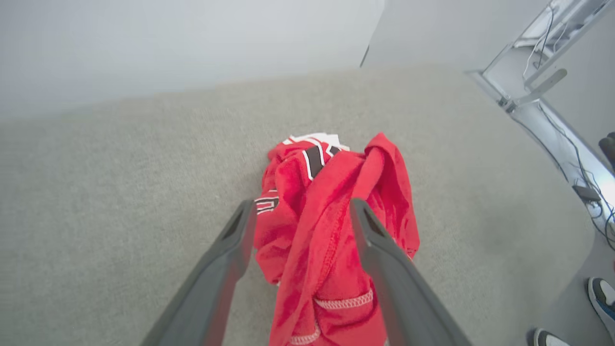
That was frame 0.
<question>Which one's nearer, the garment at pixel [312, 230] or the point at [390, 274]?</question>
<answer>The point at [390, 274]</answer>
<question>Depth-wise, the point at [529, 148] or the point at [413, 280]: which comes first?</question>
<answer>The point at [413, 280]</answer>
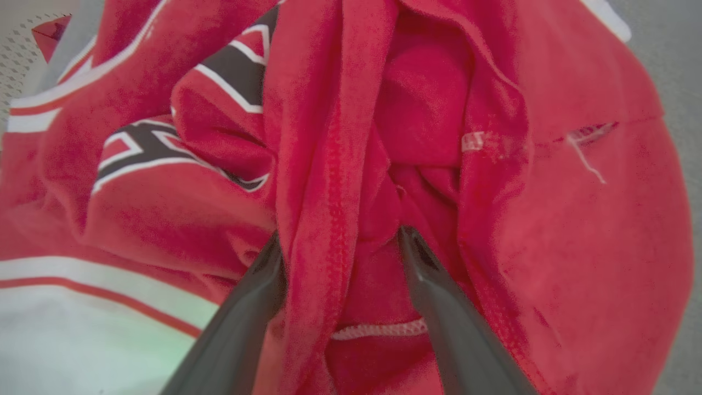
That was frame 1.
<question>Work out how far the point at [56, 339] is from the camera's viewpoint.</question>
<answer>~4.3 inches</answer>
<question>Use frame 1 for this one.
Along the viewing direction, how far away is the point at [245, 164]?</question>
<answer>~3.8 inches</answer>
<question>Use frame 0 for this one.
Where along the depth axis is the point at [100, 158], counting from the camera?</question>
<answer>~10.2 inches</answer>
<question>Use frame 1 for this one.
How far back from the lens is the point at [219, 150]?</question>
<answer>~3.8 inches</answer>
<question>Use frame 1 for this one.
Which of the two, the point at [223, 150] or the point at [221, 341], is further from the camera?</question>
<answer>The point at [223, 150]</answer>
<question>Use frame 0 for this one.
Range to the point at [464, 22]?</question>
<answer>~33.1 inches</answer>
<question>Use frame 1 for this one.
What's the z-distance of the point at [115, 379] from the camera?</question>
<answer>~4.2 inches</answer>
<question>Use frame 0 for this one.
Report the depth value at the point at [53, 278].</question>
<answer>~7.7 inches</answer>
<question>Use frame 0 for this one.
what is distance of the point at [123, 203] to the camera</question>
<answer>~9.3 inches</answer>
